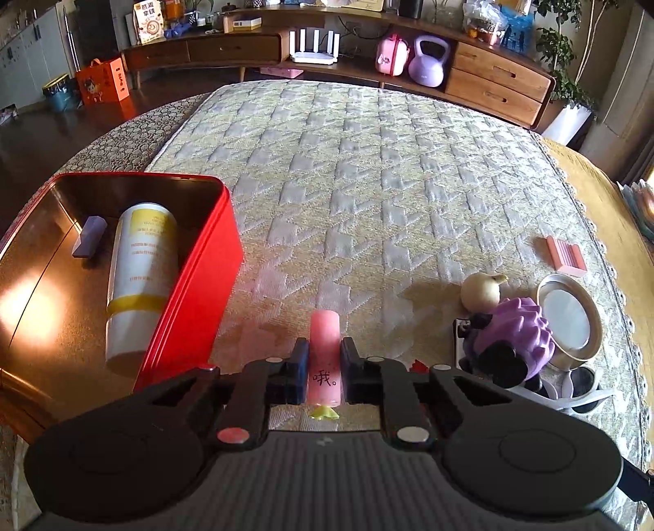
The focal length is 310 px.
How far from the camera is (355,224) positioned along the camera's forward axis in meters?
0.239

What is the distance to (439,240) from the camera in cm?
23.5

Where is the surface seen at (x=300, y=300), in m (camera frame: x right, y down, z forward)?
(-0.015, 0.019, 0.198)

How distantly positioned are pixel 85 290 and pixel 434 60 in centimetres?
154.7

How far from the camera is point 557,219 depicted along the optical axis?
269 millimetres

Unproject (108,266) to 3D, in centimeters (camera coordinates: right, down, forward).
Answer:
(-17.2, -0.4, 20.1)

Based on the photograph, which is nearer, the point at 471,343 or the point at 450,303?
the point at 471,343

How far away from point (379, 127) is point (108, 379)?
0.363 meters

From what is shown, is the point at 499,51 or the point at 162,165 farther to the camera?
the point at 499,51

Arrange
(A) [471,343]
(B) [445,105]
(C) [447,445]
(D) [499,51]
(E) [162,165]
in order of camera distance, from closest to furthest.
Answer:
(C) [447,445]
(A) [471,343]
(E) [162,165]
(B) [445,105]
(D) [499,51]

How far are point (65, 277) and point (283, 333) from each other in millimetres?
198

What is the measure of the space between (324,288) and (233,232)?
7.0 cm

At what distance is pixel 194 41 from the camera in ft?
4.041

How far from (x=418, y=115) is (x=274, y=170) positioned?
0.745 feet

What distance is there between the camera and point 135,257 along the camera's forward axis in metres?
0.147

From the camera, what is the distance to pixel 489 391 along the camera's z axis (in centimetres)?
7.5

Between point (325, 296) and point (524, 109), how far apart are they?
5.159 feet

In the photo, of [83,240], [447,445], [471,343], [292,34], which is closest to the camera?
[447,445]

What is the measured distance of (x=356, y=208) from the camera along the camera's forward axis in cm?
24.9

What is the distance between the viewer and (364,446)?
0.187ft

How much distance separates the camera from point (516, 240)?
24.3 cm

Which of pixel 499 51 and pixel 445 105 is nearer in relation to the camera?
pixel 445 105

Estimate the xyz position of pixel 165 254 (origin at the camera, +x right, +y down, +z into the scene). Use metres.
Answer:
(-0.090, -0.010, 0.158)
